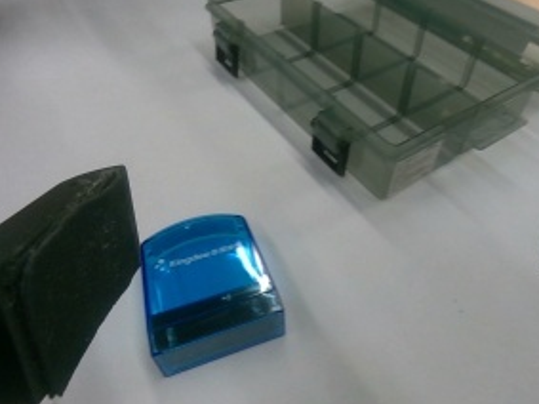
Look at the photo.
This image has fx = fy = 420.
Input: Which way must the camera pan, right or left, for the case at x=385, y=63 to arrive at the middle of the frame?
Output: right
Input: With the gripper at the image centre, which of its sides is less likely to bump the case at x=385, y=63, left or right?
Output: left
